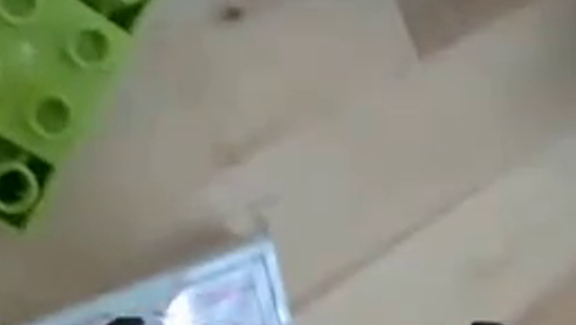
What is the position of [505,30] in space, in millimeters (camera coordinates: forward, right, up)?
(232, 67, 40)

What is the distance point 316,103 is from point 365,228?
38 mm

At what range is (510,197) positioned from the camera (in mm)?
233

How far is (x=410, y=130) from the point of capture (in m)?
0.213

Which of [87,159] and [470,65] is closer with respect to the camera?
[87,159]

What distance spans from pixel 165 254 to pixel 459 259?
0.095m

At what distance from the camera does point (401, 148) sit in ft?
0.693

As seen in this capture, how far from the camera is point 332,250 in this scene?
7.84 inches

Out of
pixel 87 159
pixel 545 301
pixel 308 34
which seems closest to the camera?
pixel 87 159

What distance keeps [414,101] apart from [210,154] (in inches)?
2.61

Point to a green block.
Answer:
(21, 54)

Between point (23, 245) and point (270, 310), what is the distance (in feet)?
0.206

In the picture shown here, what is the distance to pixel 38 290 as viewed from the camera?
160 millimetres

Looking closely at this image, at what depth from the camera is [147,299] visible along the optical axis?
16.7 cm

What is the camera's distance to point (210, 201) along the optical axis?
18.1cm

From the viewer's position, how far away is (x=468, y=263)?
224 millimetres

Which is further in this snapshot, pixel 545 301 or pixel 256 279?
pixel 545 301

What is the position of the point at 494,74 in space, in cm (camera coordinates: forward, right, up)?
(23.0, 6.3, 2.6)
